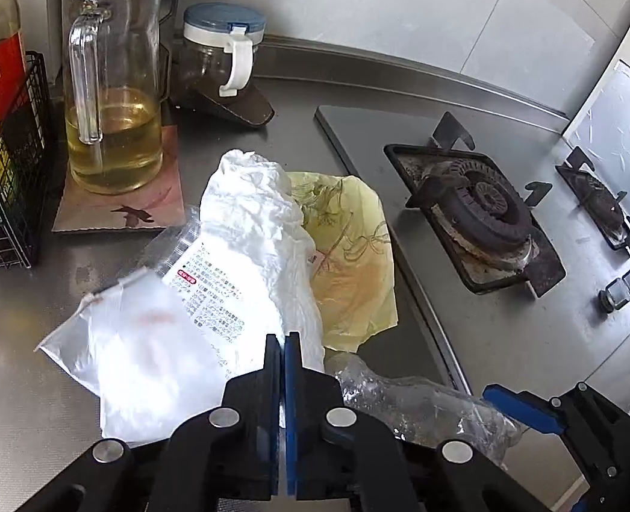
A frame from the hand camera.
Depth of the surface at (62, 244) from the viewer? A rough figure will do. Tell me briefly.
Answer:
About 9 inches.
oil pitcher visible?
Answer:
yep
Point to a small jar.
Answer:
(223, 50)
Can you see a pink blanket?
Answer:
nope
